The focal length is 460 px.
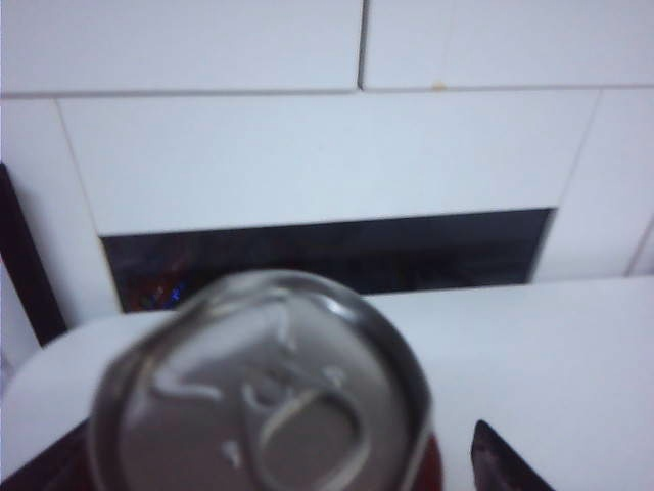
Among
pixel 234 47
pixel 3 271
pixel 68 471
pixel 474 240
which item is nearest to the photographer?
pixel 68 471

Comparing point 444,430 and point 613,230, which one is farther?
point 613,230

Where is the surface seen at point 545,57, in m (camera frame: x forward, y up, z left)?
(0.217, 0.086, -0.098)

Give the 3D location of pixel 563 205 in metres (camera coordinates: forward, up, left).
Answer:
(0.271, 0.023, -0.134)

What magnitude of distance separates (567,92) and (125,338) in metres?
0.251

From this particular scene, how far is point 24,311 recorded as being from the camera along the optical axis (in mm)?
249

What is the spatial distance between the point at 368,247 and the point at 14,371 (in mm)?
219

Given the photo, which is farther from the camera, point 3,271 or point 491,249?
point 491,249

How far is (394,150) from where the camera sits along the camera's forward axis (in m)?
0.232

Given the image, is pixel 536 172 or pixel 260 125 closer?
pixel 260 125

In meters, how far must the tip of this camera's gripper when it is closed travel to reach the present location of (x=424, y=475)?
0.115

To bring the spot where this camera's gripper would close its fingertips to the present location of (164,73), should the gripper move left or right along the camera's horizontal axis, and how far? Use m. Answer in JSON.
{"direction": "left", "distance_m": 0.061}

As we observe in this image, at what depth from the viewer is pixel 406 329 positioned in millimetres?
251

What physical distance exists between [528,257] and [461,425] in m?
0.131

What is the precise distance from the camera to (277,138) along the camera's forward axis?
21.8cm

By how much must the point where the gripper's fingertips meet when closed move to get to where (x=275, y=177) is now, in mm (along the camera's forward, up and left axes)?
(133, 70, 19)

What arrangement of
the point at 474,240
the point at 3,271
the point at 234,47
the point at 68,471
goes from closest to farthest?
the point at 68,471 → the point at 234,47 → the point at 3,271 → the point at 474,240

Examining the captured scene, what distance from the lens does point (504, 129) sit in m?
0.235

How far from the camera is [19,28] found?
0.569ft

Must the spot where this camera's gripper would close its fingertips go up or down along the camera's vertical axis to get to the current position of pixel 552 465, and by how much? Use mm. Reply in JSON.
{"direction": "down", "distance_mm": 54}

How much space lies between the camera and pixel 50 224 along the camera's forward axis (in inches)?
8.70

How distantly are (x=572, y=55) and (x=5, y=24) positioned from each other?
23.9 cm

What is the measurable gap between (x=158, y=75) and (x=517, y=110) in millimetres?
167

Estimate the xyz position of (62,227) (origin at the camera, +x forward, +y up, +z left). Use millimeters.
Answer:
(224, 8, 129)

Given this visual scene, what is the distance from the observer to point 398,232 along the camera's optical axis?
0.265 metres

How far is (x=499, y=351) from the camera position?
0.242m

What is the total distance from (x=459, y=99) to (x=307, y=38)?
3.07 inches
